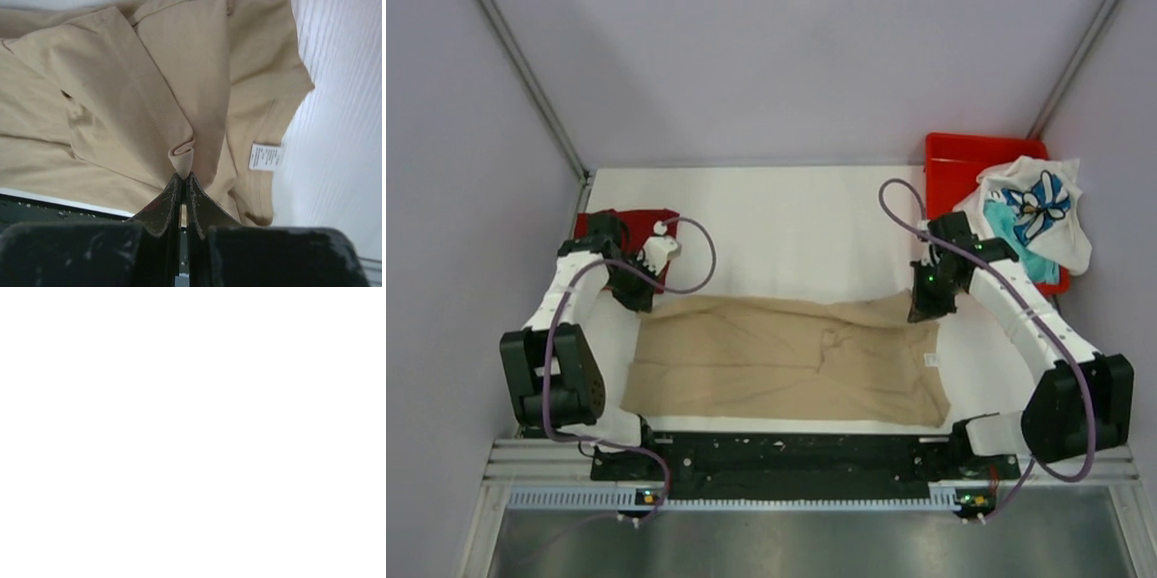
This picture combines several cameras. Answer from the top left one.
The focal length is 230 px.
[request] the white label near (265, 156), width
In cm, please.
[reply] around 3.2 cm
